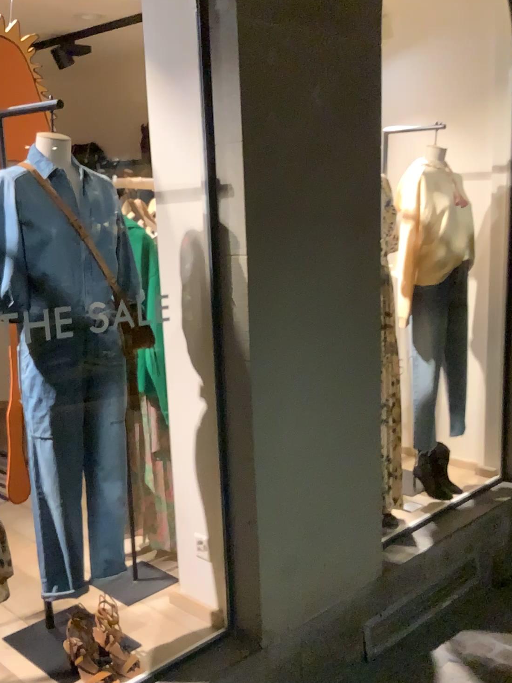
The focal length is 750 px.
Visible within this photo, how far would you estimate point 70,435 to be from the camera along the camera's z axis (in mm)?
2182

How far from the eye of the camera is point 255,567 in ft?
7.95

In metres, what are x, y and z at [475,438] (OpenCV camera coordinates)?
(1.15, 0.51, 3.92)

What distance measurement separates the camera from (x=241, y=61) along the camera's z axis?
2.13 meters

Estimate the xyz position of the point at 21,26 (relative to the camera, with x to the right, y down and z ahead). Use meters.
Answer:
(-1.17, -1.57, 3.75)

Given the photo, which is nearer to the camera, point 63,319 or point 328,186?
point 63,319

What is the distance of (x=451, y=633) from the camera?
3.17 metres

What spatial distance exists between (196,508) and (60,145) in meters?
1.26

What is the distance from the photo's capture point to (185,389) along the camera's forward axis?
2492mm

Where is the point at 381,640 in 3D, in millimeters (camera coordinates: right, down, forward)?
(499, 1191, 2954)

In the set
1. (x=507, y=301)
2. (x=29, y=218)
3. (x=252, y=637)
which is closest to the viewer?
(x=29, y=218)

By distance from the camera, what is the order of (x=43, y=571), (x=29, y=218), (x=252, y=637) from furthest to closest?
(x=252, y=637)
(x=43, y=571)
(x=29, y=218)

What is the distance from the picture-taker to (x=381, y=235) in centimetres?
334

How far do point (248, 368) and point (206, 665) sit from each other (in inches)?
37.7

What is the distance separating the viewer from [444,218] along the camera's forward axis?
3434 mm

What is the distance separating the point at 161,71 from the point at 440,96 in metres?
1.99

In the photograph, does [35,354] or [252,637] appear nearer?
[35,354]

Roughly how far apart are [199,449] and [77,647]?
29.0 inches

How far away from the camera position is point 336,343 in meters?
2.58

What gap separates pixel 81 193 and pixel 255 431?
2.91 feet

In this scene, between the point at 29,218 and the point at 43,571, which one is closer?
the point at 29,218

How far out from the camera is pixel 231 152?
2.18 metres

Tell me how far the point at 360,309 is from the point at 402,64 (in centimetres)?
193
